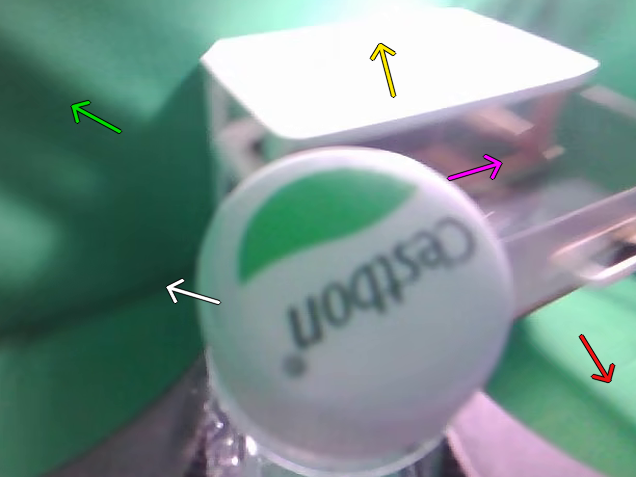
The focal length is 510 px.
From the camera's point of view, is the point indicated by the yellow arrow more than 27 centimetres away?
Yes.

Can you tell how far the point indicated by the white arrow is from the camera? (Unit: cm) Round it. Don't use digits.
Sixty-six centimetres.

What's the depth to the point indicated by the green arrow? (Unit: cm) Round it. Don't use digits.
Forty-nine centimetres.

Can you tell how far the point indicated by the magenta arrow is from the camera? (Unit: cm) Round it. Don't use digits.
Fifty-three centimetres.

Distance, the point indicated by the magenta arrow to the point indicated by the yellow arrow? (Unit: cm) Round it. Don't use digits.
Seventeen centimetres.

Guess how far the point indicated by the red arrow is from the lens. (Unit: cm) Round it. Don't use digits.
Fifty-six centimetres.

